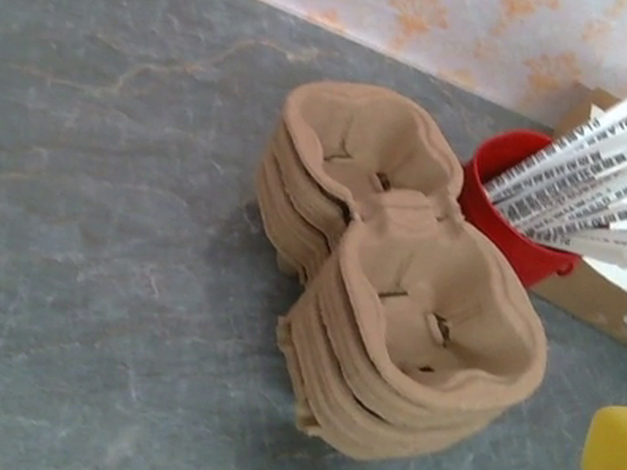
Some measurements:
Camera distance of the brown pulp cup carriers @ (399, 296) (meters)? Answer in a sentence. It's roughly 0.362m from the lens.
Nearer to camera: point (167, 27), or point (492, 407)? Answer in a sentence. Point (492, 407) is closest.
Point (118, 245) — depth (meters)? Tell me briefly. 0.401m from the camera.
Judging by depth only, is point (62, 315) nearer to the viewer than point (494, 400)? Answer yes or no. no
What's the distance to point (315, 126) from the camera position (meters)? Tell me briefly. Close to 0.396m.
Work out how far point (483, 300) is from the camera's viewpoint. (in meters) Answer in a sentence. It's about 0.346m away.
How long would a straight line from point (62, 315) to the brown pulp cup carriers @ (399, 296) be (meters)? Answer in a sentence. It's about 0.200m.
